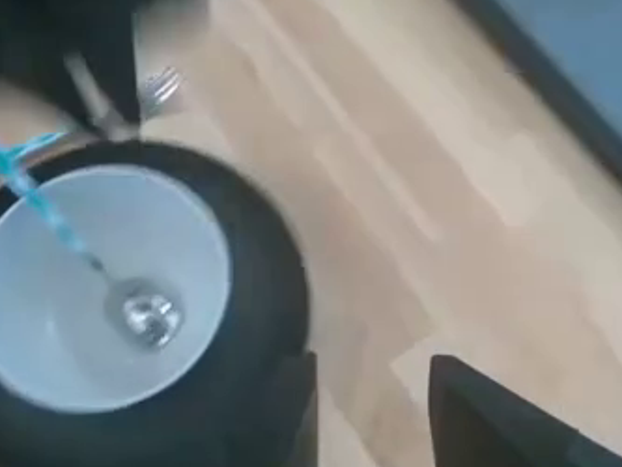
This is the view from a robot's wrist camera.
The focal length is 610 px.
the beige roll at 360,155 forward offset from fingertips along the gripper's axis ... not visible
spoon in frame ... yes
